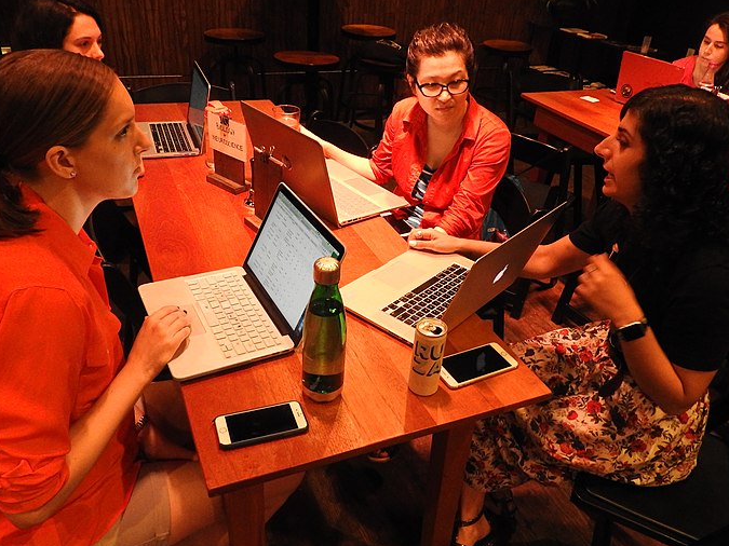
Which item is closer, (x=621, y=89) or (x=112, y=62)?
(x=621, y=89)

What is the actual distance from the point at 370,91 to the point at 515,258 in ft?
15.0

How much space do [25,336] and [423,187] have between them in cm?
149

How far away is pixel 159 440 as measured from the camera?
1386 millimetres

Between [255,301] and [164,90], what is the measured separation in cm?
204

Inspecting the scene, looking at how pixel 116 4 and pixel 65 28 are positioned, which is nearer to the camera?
pixel 65 28

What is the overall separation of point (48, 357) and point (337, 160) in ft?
5.14

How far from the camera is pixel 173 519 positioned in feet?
3.87

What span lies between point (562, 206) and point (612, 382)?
0.44 meters

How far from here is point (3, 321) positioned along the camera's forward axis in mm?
877

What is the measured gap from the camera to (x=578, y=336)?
1.61 metres

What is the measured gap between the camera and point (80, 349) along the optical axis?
956 mm

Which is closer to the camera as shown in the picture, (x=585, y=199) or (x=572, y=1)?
(x=585, y=199)

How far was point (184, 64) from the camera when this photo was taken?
4.98 metres

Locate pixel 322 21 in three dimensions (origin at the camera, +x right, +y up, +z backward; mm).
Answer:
(-370, 2224, -5210)

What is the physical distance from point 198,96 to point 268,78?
10.1 feet

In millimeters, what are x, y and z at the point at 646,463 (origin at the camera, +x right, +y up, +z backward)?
(648, -438, -1352)

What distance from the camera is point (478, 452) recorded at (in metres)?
1.59

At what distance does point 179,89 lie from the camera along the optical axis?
2998 mm

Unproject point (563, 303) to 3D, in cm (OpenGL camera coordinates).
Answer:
(94, -15, -279)

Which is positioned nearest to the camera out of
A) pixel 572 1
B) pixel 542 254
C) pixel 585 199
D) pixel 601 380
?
pixel 601 380

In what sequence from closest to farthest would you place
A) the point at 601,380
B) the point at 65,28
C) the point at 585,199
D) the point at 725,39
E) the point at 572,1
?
the point at 601,380
the point at 65,28
the point at 725,39
the point at 585,199
the point at 572,1

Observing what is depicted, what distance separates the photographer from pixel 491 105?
19.8 feet
